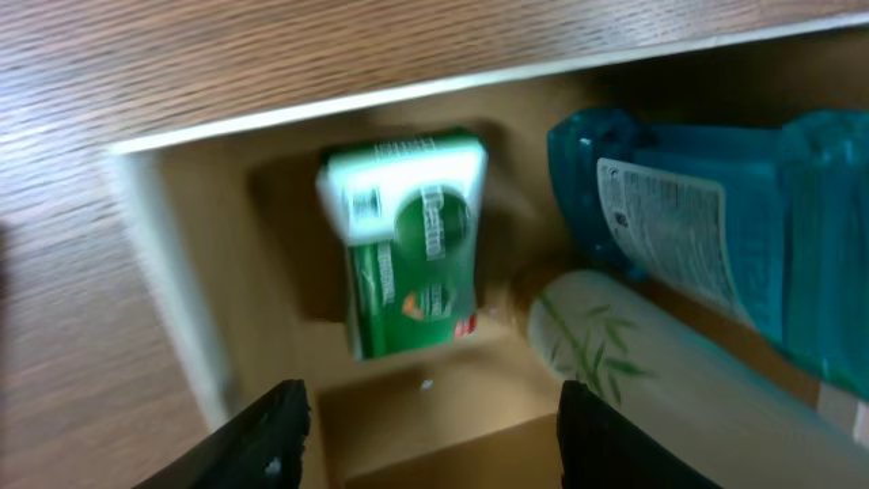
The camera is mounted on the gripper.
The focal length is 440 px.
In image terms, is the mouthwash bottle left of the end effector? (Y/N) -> N.
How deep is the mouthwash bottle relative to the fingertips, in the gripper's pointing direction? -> 3.9 centimeters.
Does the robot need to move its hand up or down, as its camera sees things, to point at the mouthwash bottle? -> Up.
